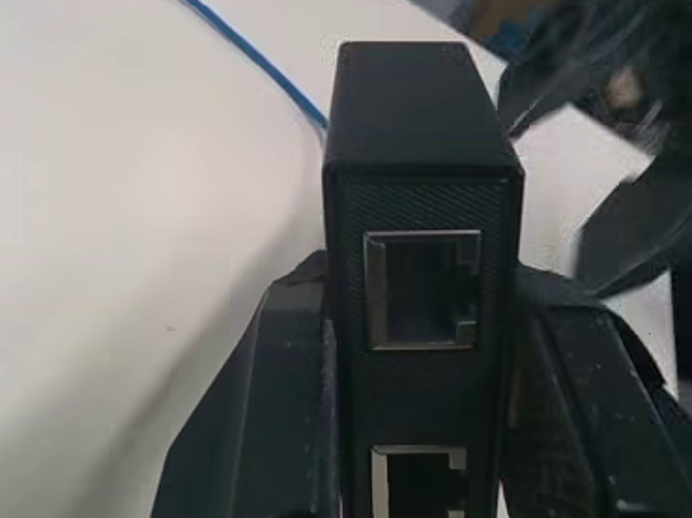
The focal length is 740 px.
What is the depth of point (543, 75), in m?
0.172
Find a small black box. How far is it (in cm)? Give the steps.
Pixel: (421, 167)
Edge pixels: (331, 304), (511, 304)
Apparent size = 511 - 331 = 180 px
True size ≈ 1.9 cm
Depth = focal length · true size / apparent size = 740 · 1.9 / 180 = 7.8 cm
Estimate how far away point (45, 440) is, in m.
0.189
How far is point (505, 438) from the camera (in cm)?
8.3
